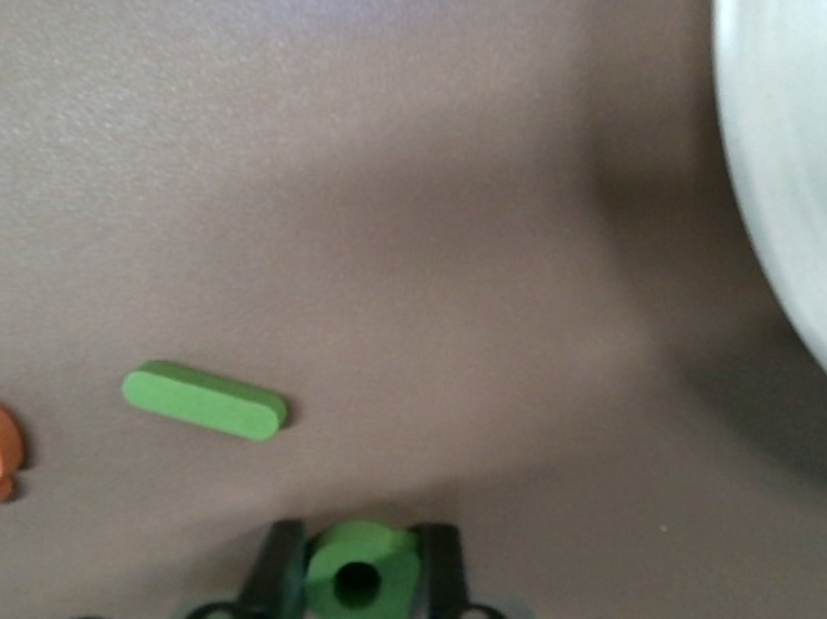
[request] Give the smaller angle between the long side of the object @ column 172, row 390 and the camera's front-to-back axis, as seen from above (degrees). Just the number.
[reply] 76
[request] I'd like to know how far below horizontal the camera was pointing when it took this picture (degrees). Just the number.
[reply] 76
